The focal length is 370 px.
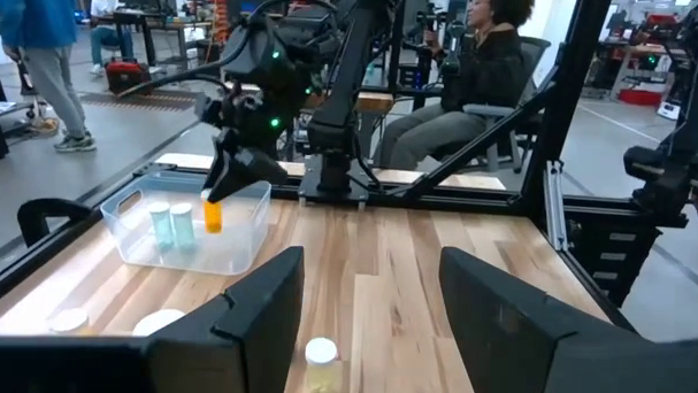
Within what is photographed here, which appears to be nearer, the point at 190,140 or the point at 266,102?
the point at 266,102

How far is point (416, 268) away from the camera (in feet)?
1.783

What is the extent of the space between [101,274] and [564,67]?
0.741 metres

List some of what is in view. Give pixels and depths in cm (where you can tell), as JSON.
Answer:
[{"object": "white-capped bottle", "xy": [319, 359], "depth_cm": 30.9}, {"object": "seated person", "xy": [480, 70]}, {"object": "orange bottle", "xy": [212, 215]}]

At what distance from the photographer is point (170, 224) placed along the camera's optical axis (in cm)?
51.1

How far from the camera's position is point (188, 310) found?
0.436 m

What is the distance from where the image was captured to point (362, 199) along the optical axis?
0.686 m

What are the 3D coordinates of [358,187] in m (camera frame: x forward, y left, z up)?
(0.713, -0.017, 0.016)

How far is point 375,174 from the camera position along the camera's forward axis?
78.7cm

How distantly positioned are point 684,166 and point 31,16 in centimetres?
321.5

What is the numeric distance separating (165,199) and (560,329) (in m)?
0.656

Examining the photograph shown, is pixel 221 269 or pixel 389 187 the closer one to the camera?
pixel 221 269

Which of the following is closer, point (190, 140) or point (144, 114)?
point (190, 140)

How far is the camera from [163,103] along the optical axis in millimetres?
4374

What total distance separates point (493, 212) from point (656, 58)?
5.928m

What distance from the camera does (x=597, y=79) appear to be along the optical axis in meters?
5.144

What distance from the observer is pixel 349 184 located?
70.9cm

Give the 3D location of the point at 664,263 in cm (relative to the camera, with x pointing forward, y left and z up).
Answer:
(212.0, -180.2, -38.5)
